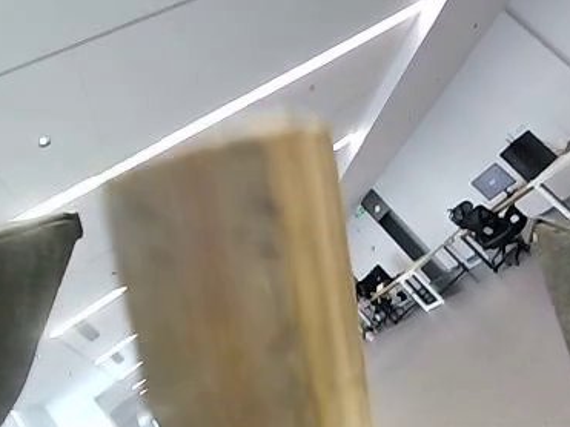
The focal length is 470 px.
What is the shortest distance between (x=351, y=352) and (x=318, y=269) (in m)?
0.016

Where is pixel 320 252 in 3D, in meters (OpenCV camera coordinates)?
(0.006, 0.007, 0.080)

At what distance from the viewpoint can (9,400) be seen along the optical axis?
0.075 metres

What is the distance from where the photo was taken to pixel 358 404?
0.082 metres

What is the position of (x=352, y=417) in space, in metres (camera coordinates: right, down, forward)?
(0.012, 0.035, 0.080)

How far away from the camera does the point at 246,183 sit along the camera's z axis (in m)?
0.078

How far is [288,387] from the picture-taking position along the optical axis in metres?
0.076

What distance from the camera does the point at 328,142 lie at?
0.282ft

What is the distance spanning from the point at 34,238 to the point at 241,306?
1.46 inches

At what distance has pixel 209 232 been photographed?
0.077 meters

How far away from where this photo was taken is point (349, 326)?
0.083 meters

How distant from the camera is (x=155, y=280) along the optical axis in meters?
0.079

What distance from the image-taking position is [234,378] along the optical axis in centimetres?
7.6

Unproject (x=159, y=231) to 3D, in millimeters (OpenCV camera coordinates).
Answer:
(-21, 3, 79)

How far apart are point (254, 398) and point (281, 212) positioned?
0.030 metres
